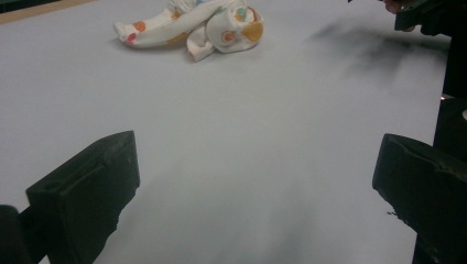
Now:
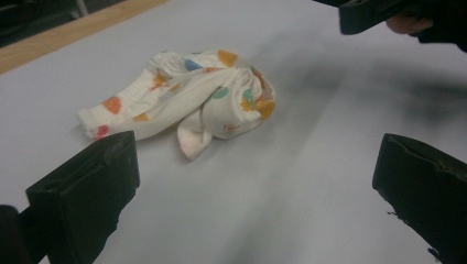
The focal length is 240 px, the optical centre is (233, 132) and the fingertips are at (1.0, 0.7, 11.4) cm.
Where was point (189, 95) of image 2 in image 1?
[197, 10]
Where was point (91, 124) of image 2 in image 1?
[124, 32]
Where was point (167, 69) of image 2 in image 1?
[183, 8]
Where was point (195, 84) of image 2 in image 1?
[202, 5]
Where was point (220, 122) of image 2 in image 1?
[219, 30]
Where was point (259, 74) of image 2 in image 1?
[252, 9]
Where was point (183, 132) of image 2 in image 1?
[191, 42]
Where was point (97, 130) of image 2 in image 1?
[127, 36]
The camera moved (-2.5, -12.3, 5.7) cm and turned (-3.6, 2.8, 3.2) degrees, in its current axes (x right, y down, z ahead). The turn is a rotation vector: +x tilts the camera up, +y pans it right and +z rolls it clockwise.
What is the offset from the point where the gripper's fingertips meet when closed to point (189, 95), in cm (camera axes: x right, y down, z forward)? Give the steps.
Same point in image 1: (197, 10)
Lens distortion: small
Corrected for the turn = (197, 10) rotated by (3.6, -2.8, -3.2) degrees = (176, -8)
Parallax in y = -8 - 95 = -103 px
Pixels from centre = -8 - 132 = -140 px
Depth = (focal length * move down - pixels from centre * move ahead) / parallax = (240 * (-12.3) - (-140) * 5.7) / (-103) = (-2952 - (-798)) / (-103) = -2154 / (-103) = 20.9 cm
Right of the camera = (x - centre x) * depth / focal length = (189 - 233) * 20.9 / 240 = -3.8 cm
Down from the camera = (y - centre y) * depth / focal length = (95 - 132) * 20.9 / 240 = -3.2 cm
Offset = (right, down, depth) - fingertips = (-3.8, -3.2, 20.9) - (1.0, 0.7, 11.4) = (-4.8, -3.9, 9.5) cm
Is that point where the fingertips would close? no
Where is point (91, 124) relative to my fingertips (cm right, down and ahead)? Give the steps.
Same point in image 1: (124, 32)
Lens distortion: small
Corrected for the turn = (124, 32) rotated by (3.6, -2.8, -3.2) degrees = (100, 18)
Parallax in y = 18 - 124 = -106 px
Pixels from centre = 18 - 132 = -114 px
Depth = (focal length * move down - pixels from centre * move ahead) / parallax = (240 * (-12.3) - (-114) * 5.7) / (-106) = (-2952 - (-649.8)) / (-106) = -2302.2 / (-106) = 21.7 cm
Right of the camera = (x - centre x) * depth / focal length = (91 - 233) * 21.7 / 240 = -12.8 cm
Down from the camera = (y - centre y) * depth / focal length = (124 - 132) * 21.7 / 240 = -0.7 cm
Offset = (right, down, depth) - fingertips = (-12.8, -0.7, 21.7) - (1.0, 0.7, 11.4) = (-13.8, -1.4, 10.3) cm
Is that point where the fingertips would close? no
